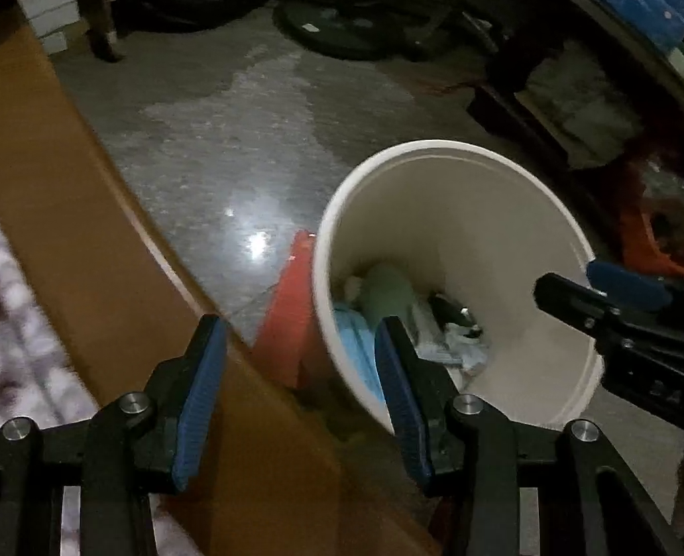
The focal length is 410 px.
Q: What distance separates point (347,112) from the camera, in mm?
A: 837mm from the camera.
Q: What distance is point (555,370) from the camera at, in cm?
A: 33.9cm from the camera.
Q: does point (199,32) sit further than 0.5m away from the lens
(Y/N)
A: Y.
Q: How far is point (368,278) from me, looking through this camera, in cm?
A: Looks like 49.5cm.
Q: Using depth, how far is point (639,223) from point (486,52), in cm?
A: Just about 72.7cm.
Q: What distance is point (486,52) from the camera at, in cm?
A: About 107.7cm from the camera.
